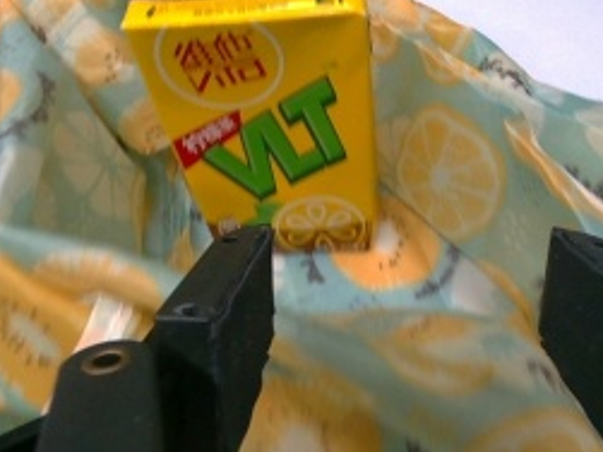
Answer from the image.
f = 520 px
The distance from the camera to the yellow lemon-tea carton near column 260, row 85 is 5.9 in.
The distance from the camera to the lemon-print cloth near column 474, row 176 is 6.8 in.
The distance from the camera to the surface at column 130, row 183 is 8.3 in.
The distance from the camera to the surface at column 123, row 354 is 2.7 in.
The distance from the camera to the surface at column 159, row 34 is 5.5 in.
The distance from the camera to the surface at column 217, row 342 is 2.7 in.
